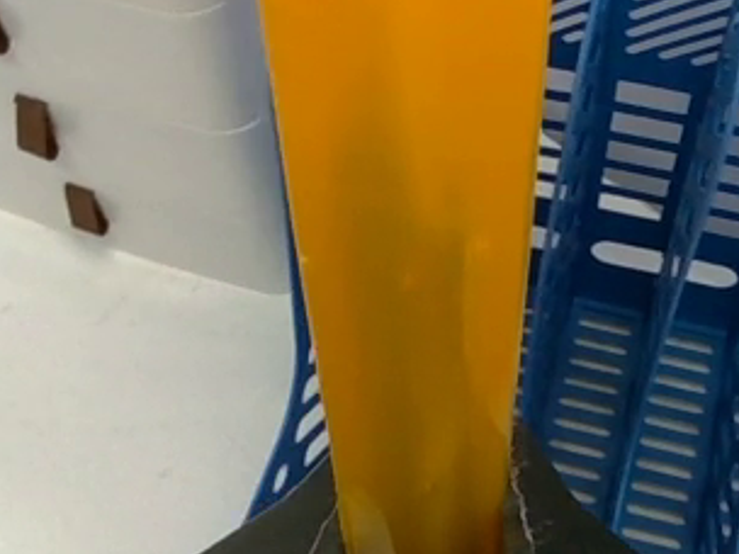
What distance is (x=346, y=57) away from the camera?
6.3 cm

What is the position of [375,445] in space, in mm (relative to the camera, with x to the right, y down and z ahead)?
(1, 16, 89)

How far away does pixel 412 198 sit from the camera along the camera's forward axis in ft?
0.238

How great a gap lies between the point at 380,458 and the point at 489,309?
19 millimetres

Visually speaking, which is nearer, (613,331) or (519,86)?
(519,86)

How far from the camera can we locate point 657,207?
0.505 metres

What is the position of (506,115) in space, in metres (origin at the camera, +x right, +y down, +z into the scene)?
(0.010, -0.012, 0.071)

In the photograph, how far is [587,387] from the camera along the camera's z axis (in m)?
0.562

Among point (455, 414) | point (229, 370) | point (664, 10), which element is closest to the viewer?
point (455, 414)

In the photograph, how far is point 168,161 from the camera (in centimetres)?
55.3

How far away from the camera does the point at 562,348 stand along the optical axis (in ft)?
1.892

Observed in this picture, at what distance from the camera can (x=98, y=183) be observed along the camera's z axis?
1.988 feet

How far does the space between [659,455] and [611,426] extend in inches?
1.31

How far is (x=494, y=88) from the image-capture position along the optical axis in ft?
0.227

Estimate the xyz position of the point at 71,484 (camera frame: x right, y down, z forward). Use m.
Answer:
(-0.171, 0.121, 0.569)

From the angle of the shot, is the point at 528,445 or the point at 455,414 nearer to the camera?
the point at 455,414

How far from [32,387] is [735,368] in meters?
0.422

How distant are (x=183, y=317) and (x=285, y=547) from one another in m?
0.550

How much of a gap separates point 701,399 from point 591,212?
133 millimetres

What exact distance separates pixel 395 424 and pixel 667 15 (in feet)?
1.191

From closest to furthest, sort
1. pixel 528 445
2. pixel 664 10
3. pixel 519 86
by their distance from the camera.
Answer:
pixel 519 86 < pixel 528 445 < pixel 664 10

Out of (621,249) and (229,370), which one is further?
(229,370)

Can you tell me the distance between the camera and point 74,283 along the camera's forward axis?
0.655 m
